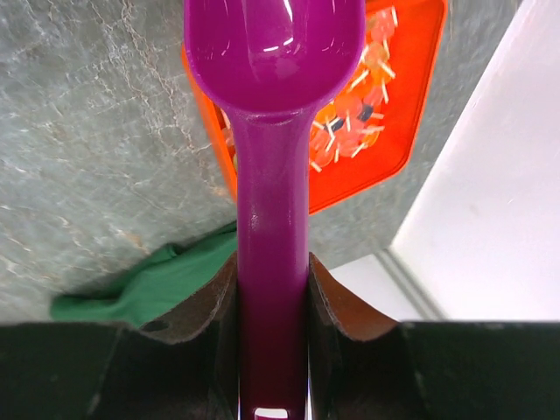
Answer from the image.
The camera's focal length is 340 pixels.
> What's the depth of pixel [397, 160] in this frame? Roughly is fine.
37 cm.
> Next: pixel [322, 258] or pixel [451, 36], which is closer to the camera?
Pixel [451, 36].
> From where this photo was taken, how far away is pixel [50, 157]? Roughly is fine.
25 cm.
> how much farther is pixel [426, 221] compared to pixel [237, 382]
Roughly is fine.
47 cm.
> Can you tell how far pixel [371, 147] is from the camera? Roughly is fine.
39 cm.
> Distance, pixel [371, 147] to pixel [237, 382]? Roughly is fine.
33 cm.
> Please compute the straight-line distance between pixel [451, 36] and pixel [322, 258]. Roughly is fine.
36 cm.
